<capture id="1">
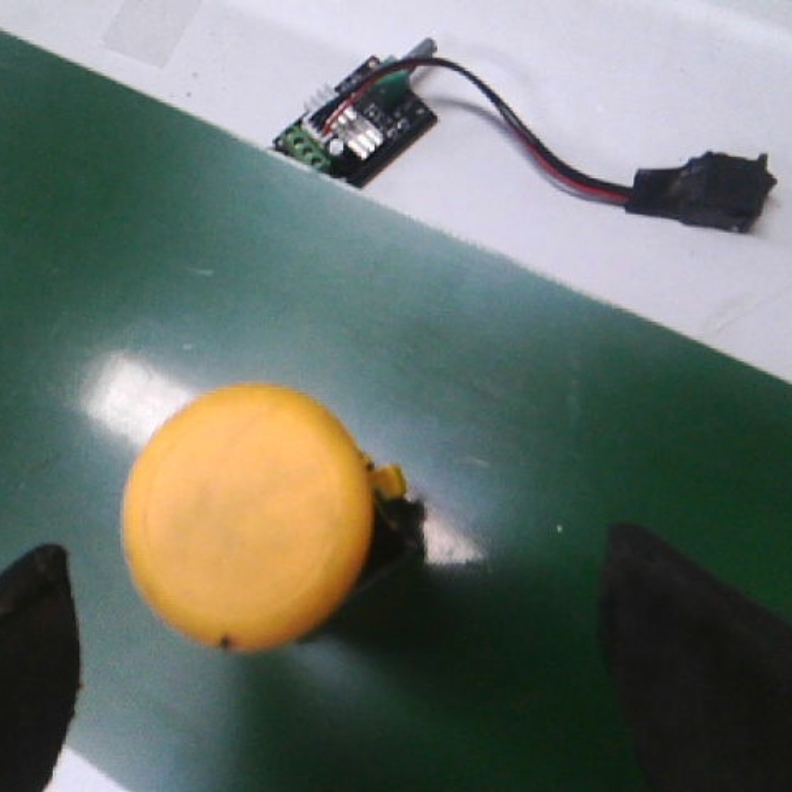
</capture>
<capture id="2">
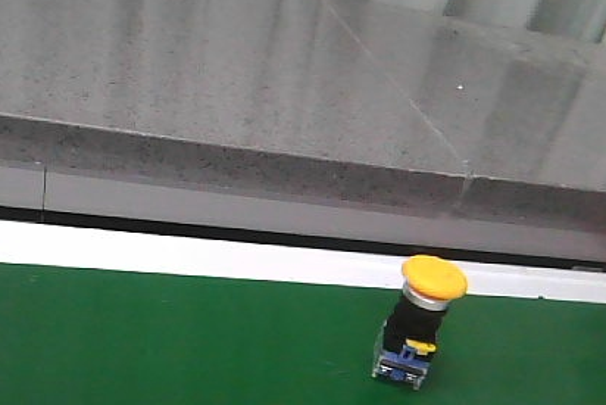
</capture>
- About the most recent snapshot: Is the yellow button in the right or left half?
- right
